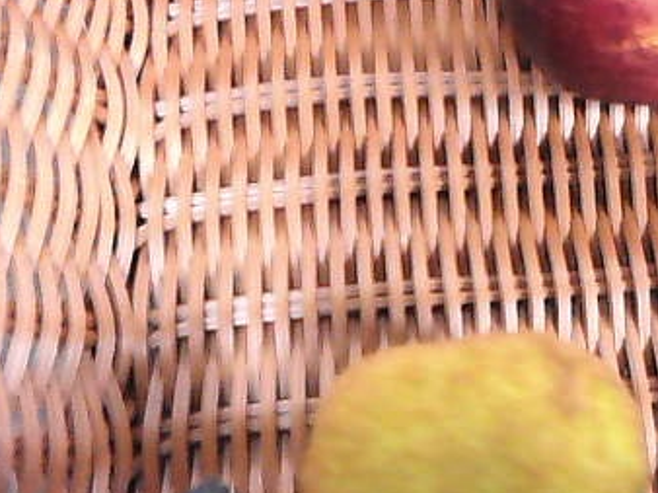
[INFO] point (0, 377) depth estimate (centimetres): 14
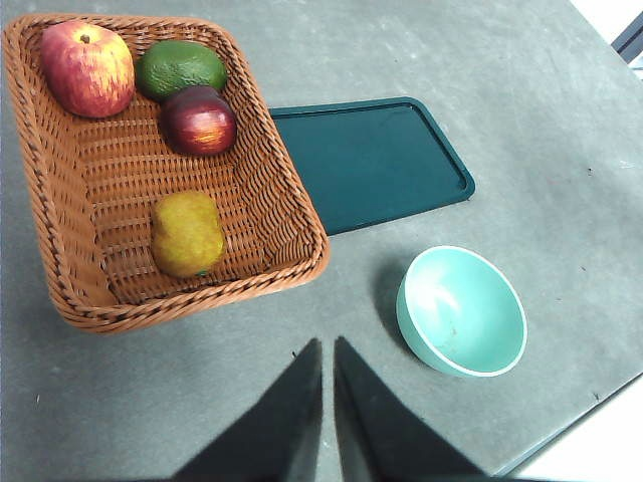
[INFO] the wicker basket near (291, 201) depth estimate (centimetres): 39
